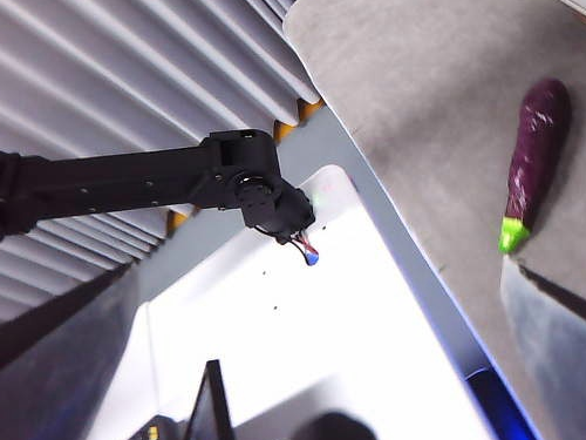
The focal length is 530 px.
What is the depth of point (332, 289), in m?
0.560
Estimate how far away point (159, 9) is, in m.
1.485
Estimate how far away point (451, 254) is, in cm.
50.5
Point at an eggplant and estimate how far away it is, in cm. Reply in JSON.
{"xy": [546, 105], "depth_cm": 48.4}
